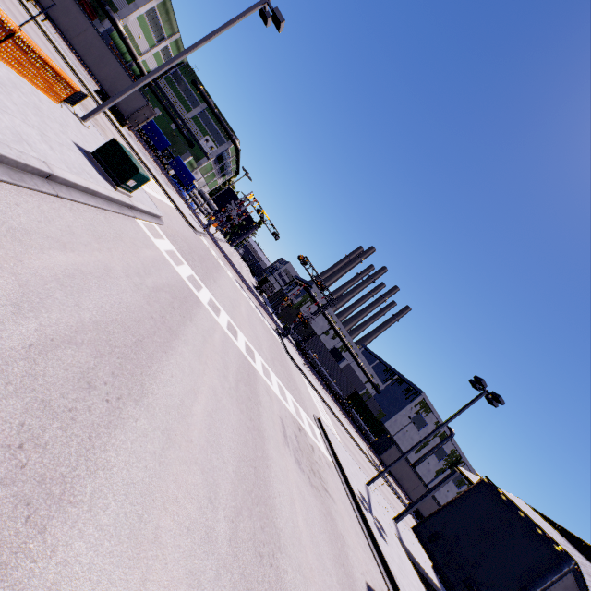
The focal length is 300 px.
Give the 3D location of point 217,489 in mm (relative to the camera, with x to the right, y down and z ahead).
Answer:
(-1273, 3171, 4820)

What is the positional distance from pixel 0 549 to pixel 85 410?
1544mm

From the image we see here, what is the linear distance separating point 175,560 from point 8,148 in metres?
7.14

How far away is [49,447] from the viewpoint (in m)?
2.85

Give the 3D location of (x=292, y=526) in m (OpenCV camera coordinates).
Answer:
(-0.07, 4.97, 6.35)

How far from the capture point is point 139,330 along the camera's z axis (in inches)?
236

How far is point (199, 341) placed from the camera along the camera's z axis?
29.0 ft

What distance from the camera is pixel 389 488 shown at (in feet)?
118

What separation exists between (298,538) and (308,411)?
12993mm

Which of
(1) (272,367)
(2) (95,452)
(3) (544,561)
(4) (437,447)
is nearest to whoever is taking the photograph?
(2) (95,452)

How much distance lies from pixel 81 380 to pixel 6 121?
6.11 meters

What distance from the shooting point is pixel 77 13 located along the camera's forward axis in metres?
26.5

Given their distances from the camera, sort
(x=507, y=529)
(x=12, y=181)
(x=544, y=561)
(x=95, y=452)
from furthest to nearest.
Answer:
(x=507, y=529) > (x=544, y=561) > (x=12, y=181) > (x=95, y=452)

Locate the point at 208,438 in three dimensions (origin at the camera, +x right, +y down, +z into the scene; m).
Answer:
(-1.66, 2.71, 5.62)

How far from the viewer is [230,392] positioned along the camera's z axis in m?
8.30

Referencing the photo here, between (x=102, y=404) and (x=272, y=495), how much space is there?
14.7 ft

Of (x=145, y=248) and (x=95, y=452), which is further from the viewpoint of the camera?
(x=145, y=248)

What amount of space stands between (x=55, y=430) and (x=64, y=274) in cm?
291

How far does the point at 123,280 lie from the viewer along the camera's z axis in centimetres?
682

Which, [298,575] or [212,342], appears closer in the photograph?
[298,575]

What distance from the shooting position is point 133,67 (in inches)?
1919

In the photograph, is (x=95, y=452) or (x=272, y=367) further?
(x=272, y=367)

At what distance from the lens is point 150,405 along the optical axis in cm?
467
